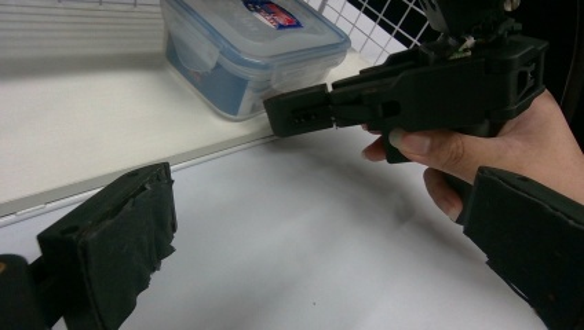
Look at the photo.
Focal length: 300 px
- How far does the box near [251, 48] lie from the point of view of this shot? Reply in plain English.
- In camera coordinates, the box near [251, 48] has a depth of 6.8 in.
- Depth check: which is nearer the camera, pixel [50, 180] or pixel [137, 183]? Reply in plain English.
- When pixel [50, 180] and pixel [137, 183] are compared by distance to the camera, the closer is pixel [137, 183].
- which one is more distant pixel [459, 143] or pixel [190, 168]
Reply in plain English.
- Ranking pixel [459, 143] and pixel [190, 168] by depth, the farther comes out as pixel [190, 168].
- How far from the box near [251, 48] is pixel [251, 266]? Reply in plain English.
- A string stretched from pixel [251, 266] to the box near [251, 48] would measure 4.8 in.
